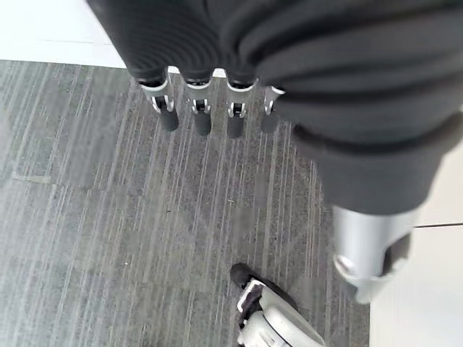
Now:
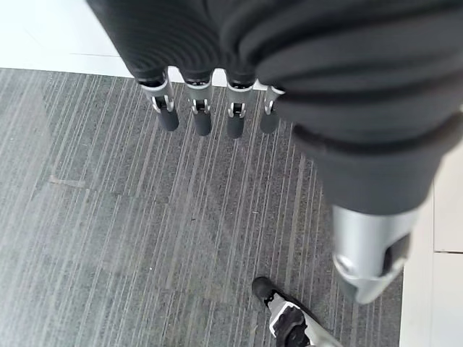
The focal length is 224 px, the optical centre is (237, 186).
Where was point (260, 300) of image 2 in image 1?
[238, 286]
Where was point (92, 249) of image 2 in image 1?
[62, 247]
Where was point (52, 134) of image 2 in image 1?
[12, 128]
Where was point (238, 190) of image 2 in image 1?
[213, 179]
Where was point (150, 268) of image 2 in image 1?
[125, 263]
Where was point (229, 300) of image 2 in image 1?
[208, 289]
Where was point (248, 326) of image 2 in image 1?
[227, 312]
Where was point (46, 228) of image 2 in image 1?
[11, 228]
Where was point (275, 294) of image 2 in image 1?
[252, 279]
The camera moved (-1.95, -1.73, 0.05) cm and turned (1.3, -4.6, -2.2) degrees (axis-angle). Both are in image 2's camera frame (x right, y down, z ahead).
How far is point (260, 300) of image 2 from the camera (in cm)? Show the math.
Same point in image 1: (238, 286)
Lens distortion: small
With the camera's turn undone = (238, 286) rotated by (-1.3, 4.6, 2.2) degrees = (252, 293)
Parallax in x = 252 - 260 = -8 px, too small to triangulate
Depth by eye ~ 58.9 cm
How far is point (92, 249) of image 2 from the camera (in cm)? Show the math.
Same point in image 1: (62, 247)
Lens distortion: small
With the camera's turn undone = (62, 247) rotated by (-1.3, 4.6, 2.2) degrees = (86, 243)
Parallax in x = 86 - 92 = -6 px, too small to triangulate
Depth by eye ~ 67.2 cm
